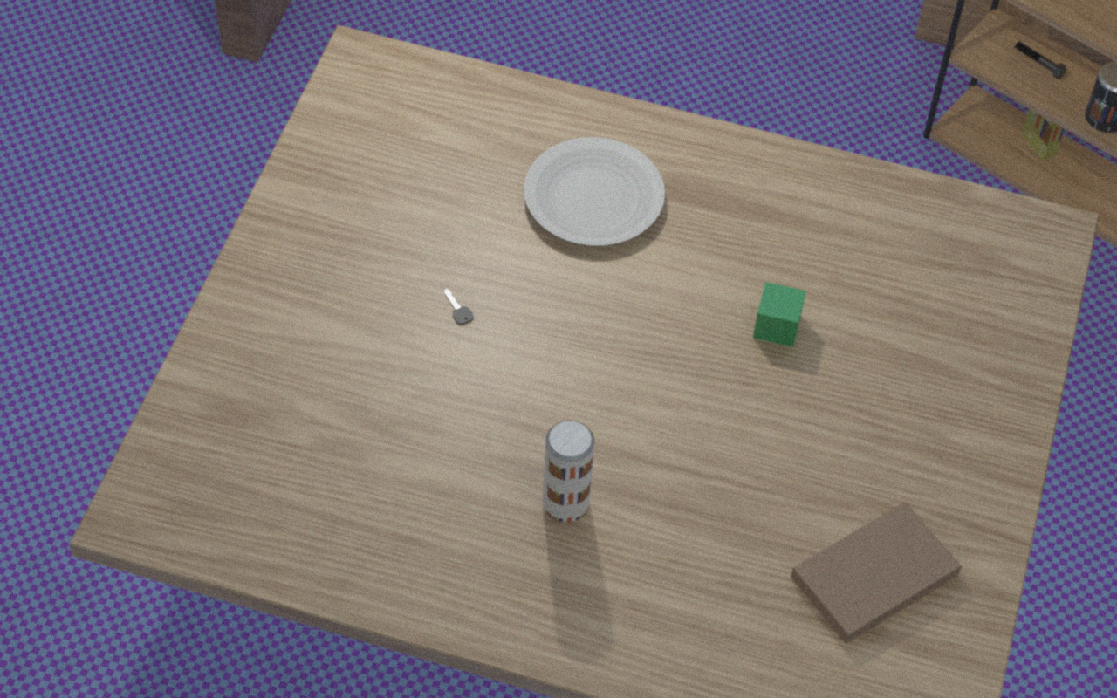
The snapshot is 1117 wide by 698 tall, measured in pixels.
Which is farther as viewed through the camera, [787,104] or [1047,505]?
[787,104]

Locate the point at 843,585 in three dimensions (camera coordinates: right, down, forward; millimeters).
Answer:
(311, 257, 2326)

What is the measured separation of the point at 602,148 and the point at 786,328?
36.2 cm

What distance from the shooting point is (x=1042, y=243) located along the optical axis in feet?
8.677

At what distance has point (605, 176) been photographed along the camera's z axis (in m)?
2.681

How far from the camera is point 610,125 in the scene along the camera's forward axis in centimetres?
273.8

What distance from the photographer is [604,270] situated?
2599 millimetres

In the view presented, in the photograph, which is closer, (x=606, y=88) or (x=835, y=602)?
(x=835, y=602)

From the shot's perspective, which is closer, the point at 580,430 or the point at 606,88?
the point at 580,430

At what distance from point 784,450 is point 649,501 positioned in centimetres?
17.2

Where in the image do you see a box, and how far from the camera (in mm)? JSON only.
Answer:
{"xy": [875, 571], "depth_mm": 2337}

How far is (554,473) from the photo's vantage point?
2.309 metres

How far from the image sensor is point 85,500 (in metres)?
3.472

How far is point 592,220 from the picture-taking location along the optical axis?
263.9 centimetres

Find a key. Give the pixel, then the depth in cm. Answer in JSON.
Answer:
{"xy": [460, 311], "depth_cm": 255.2}

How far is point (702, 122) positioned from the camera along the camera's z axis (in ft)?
9.007

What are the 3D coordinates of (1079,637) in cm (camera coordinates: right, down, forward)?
(82.7, 45.7, 338.1)

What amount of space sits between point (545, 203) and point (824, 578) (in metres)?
0.616

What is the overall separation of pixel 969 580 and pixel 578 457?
1.519 feet
